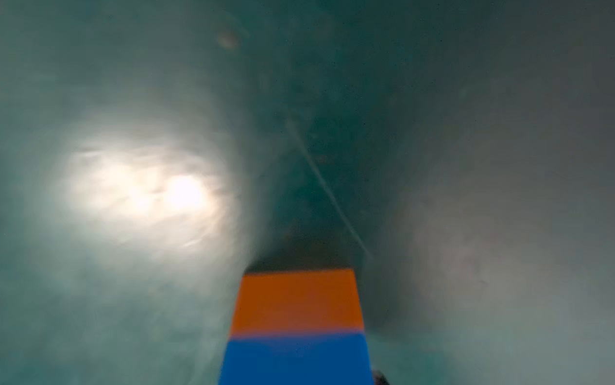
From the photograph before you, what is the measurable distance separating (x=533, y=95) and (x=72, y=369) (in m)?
0.161

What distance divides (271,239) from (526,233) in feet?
0.229

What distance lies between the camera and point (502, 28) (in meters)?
0.069

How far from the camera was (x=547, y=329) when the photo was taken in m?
0.109

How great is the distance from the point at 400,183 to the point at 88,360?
0.119 m

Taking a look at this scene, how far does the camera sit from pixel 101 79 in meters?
0.070

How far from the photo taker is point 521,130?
0.259 feet

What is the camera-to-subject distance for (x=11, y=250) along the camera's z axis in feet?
0.290

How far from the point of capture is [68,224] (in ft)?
0.281

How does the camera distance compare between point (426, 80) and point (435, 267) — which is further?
point (435, 267)

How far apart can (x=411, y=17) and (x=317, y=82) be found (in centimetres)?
2.2

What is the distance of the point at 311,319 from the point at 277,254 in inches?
0.80

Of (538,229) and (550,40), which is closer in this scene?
(550,40)

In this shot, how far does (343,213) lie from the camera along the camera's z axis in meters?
0.087

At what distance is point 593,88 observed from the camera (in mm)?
75

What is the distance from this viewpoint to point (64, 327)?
10.2cm

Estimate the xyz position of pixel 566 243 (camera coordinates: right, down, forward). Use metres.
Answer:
(0.072, 0.013, 0.094)

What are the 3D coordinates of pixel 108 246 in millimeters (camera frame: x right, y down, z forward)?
(-56, 14, 89)

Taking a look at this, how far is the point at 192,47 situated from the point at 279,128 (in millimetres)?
24

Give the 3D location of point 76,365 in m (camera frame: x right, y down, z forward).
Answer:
(-0.083, 0.058, 0.111)
